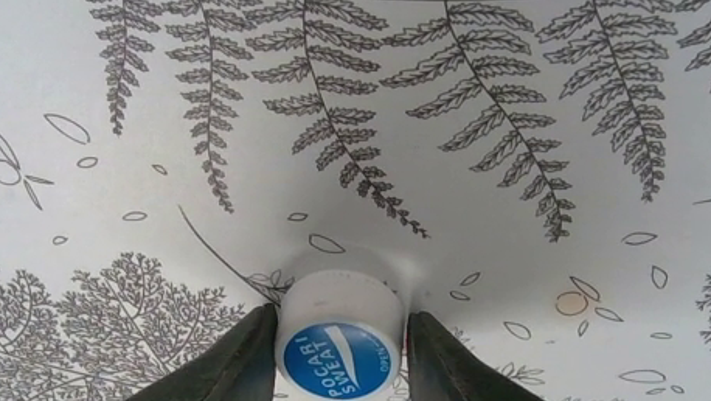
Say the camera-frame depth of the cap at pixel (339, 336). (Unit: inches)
about 5.2 inches

